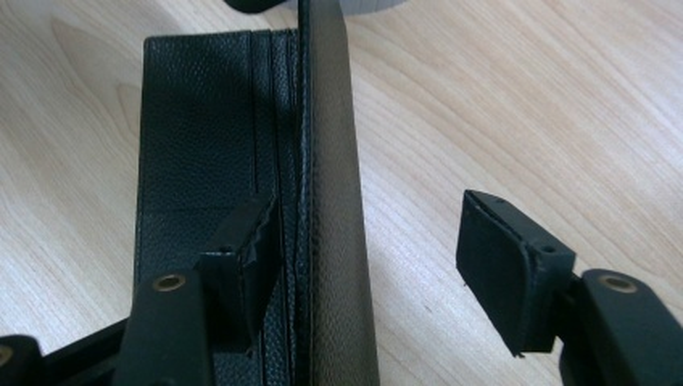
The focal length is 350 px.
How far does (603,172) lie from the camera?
18.8 cm

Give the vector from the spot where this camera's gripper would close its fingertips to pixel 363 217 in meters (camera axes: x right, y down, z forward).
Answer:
(0.002, 0.006, 0.062)

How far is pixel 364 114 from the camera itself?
0.19 metres

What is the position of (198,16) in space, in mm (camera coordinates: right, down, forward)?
(-81, -100, 198)

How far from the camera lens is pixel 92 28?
0.19 meters

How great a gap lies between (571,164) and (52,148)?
270 mm

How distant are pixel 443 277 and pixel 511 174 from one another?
0.219ft

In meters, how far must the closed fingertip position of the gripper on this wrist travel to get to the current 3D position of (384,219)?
0.07

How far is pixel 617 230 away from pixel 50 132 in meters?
0.30

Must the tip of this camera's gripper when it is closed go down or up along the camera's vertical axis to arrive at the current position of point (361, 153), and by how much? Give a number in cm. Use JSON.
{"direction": "up", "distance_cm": 2.7}

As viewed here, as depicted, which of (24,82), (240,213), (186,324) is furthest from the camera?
(24,82)

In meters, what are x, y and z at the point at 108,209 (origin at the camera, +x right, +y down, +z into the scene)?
(-0.113, 0.008, 0.169)

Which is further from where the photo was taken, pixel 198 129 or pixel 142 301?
pixel 198 129

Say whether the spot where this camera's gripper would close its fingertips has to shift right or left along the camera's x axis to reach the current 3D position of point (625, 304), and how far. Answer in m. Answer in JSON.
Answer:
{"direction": "right", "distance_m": 0.041}

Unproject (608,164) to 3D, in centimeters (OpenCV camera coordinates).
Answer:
(14.6, -1.5, 18.9)

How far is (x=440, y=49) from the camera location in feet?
0.66

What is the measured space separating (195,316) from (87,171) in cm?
15.5

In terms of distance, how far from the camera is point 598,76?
0.665 feet

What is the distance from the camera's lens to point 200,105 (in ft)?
0.55

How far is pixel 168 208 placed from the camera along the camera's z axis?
158 mm

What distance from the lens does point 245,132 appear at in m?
0.17

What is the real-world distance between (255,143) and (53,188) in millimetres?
102

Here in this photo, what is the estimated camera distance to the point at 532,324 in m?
0.07

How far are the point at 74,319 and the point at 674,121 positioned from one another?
326mm

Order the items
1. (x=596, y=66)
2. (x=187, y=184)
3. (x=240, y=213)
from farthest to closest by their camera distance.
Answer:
1. (x=596, y=66)
2. (x=187, y=184)
3. (x=240, y=213)

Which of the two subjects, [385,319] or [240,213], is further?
[385,319]

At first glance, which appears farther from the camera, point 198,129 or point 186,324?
point 198,129
